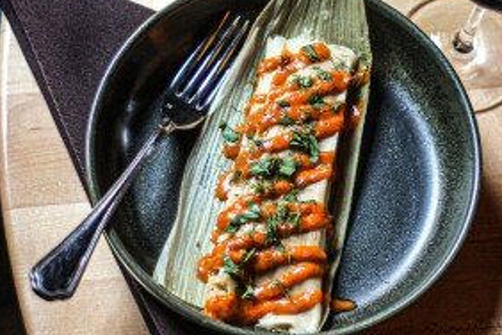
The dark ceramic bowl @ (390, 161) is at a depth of 79 centimetres.
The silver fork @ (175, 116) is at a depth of 78 centimetres.
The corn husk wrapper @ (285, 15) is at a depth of 80 centimetres.
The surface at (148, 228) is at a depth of 76 centimetres.
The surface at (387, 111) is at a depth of 80 centimetres.
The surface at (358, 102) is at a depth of 79 centimetres.
